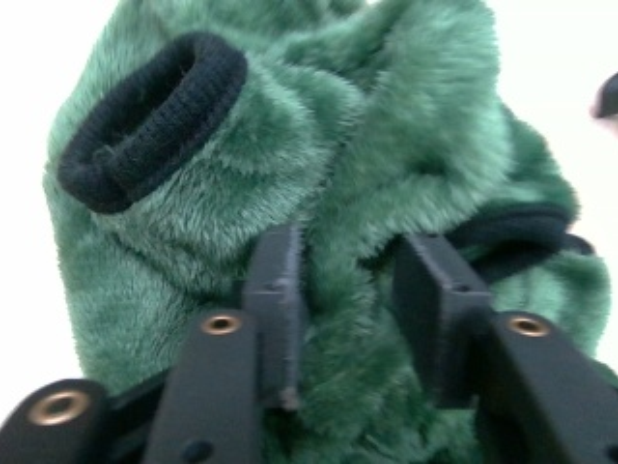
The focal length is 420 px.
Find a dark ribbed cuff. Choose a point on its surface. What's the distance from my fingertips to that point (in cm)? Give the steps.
Where the fingertips would meet: pixel (346, 260), depth ~ 11.4 cm
Dark ribbed cuff: pixel (149, 97), depth ~ 9.5 cm
Ahead = object depth - fingertip depth = 9.5 - 11.4 = -1.9 cm
Right of the fingertips ~ -4.6 cm
Down from the fingertips ~ -3.8 cm
Straight-line distance = sqrt(ahead**2 + right**2 + down**2) = sqrt((-1.9)**2 + (-4.6)**2 + (-3.8)**2) = 6.3 cm
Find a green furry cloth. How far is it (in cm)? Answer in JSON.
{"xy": [327, 120], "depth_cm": 9.7}
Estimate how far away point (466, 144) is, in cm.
8.8
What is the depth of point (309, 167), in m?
0.097
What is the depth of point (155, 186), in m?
0.088
